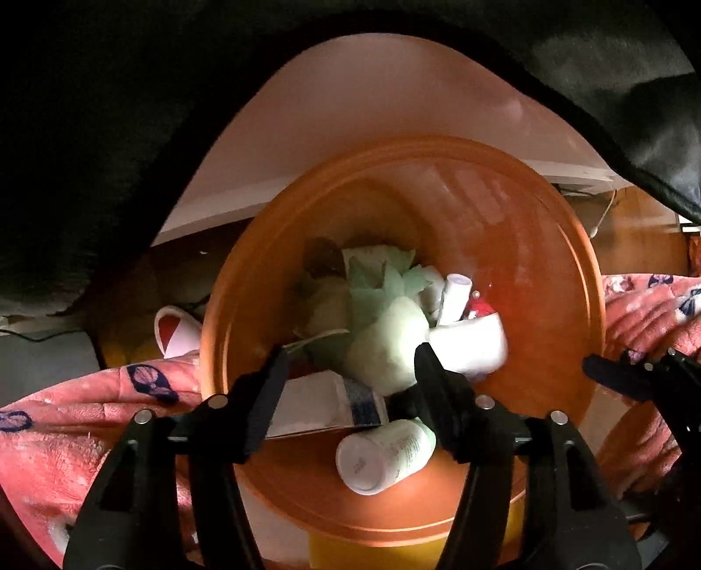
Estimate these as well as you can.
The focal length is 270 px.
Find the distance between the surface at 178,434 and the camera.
6.1 cm.

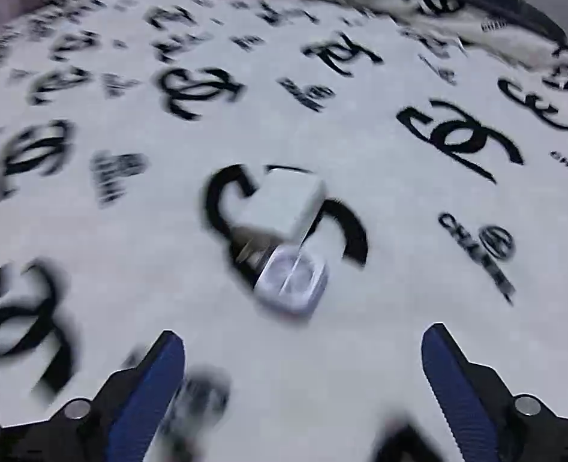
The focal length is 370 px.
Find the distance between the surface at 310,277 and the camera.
18.5 cm.

